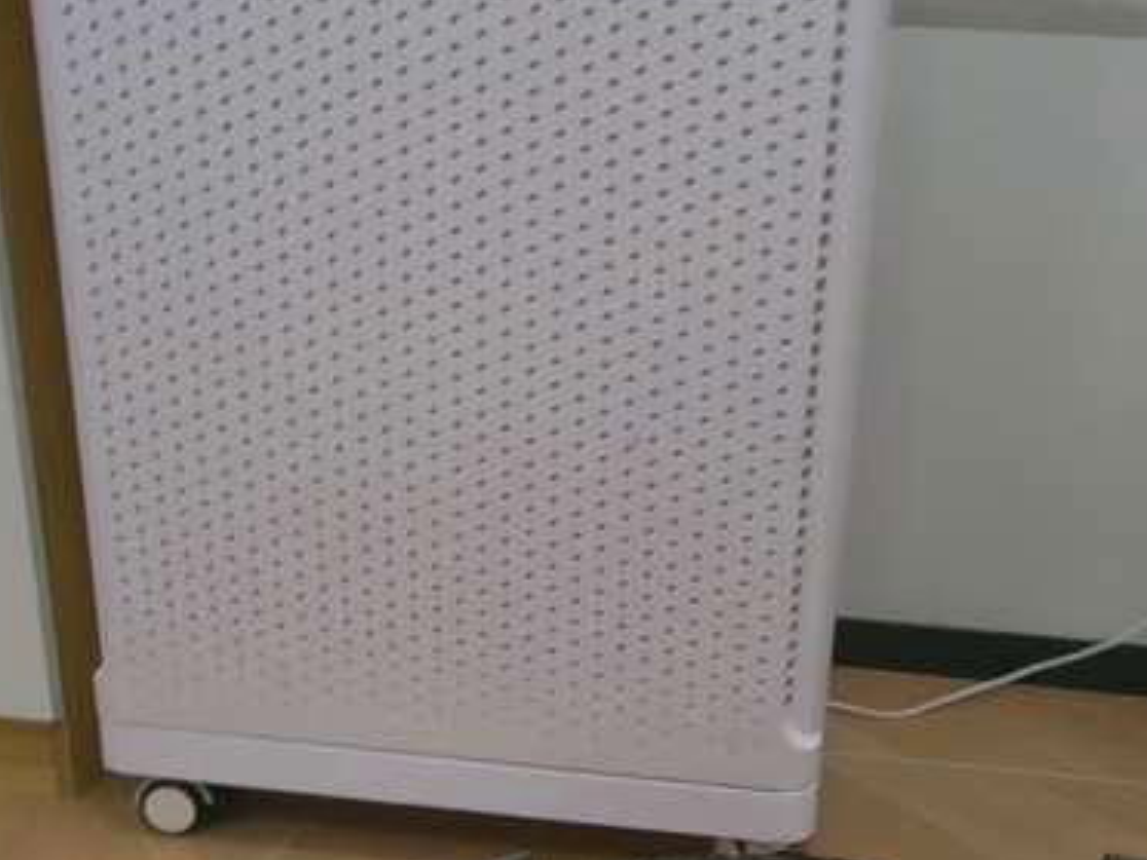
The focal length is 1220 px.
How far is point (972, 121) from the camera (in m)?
1.23
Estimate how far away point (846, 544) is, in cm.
136.7
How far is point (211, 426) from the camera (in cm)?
86.3
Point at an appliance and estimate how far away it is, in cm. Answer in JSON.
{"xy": [433, 306], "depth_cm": 82.1}
